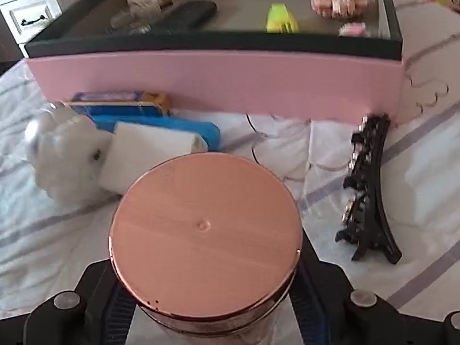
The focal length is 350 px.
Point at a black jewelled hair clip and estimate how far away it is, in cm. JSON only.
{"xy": [367, 188], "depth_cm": 15.8}
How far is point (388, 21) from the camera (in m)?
0.198
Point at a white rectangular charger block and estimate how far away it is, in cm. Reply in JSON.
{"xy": [150, 147], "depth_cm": 18.7}
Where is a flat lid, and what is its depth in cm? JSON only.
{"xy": [206, 239], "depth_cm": 8.7}
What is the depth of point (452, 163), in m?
0.164
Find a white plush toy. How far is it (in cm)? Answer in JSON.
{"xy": [64, 160], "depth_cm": 17.7}
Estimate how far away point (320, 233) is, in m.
0.157
